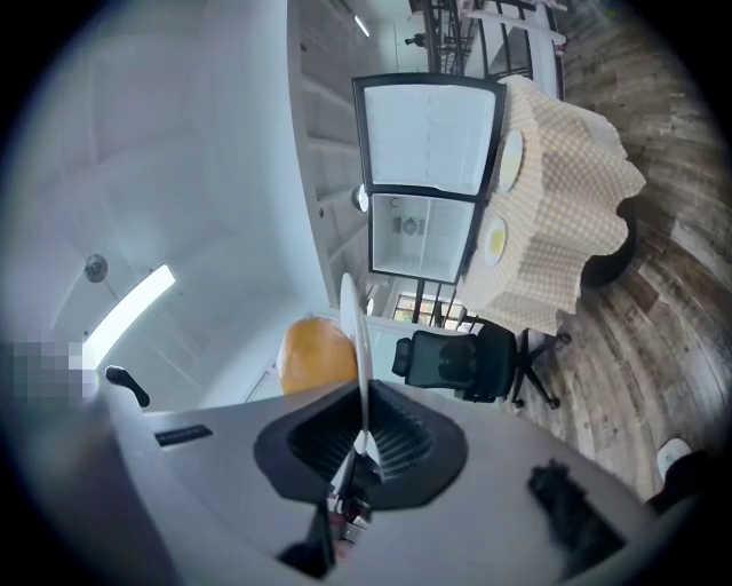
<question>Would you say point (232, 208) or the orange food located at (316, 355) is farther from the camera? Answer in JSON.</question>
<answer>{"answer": "point (232, 208)"}</answer>
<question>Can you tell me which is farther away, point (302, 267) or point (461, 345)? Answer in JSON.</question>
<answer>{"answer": "point (302, 267)"}</answer>
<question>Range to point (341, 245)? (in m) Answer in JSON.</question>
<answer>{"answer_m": 4.65}</answer>
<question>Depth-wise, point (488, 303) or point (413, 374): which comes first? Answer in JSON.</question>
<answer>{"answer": "point (488, 303)"}</answer>
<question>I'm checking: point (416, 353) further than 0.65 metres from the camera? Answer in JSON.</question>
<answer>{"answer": true}</answer>
